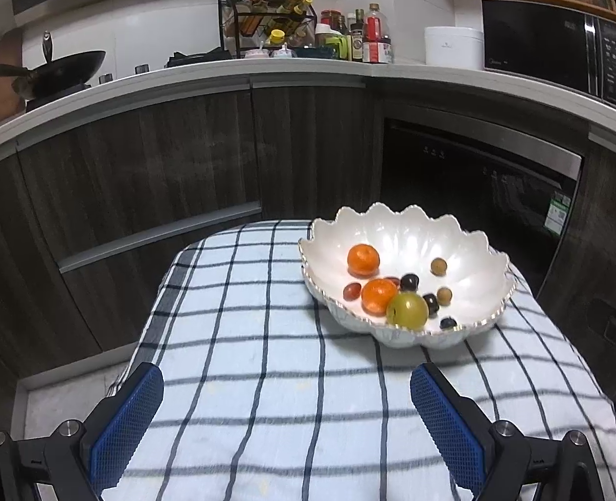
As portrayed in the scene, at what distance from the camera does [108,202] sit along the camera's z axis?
0.603 m

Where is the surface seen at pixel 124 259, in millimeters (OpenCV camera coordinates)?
(-475, 14, 679)

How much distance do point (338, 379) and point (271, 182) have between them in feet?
2.075

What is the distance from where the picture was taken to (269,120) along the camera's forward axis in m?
0.726

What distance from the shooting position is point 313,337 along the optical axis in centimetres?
33.3

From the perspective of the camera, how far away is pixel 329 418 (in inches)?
9.52

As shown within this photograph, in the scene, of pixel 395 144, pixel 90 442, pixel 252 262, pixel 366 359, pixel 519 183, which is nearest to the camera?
pixel 90 442

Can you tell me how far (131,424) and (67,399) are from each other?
1.034m

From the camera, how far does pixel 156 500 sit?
0.156 m

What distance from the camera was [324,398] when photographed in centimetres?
26.2

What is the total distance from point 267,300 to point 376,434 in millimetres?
220

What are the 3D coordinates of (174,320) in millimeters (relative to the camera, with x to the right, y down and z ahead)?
(-167, 86, 345)

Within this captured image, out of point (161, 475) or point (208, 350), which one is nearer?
point (161, 475)

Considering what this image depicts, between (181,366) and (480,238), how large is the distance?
0.439m

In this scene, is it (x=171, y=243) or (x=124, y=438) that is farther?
(x=171, y=243)

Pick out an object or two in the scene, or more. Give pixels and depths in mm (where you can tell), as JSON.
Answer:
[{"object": "checked cloth", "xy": [271, 387], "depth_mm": 272}, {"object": "green fruit", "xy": [408, 310], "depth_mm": 305}, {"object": "wok", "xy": [65, 71]}, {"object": "spice rack", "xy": [261, 22], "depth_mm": 926}, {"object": "white scalloped bowl", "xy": [476, 250], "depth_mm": 403}, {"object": "microwave", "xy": [555, 44]}]

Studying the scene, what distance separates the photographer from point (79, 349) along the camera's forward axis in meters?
0.693

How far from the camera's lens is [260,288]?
0.409 metres
